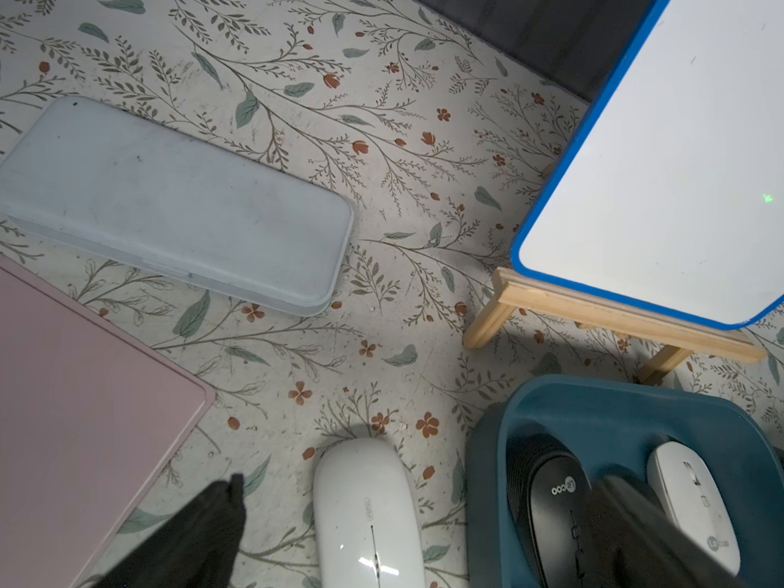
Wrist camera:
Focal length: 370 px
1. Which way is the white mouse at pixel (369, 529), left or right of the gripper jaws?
left
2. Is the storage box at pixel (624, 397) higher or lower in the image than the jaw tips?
higher
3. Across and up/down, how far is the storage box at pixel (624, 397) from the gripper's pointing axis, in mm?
right: 156, down: 98
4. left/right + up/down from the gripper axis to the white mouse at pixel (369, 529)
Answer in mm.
left: 23, down: 116
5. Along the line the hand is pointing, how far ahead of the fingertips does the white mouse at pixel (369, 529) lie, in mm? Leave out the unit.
64
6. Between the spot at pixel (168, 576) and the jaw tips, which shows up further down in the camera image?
the spot at pixel (168, 576)
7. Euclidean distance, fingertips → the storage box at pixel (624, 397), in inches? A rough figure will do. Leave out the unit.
9
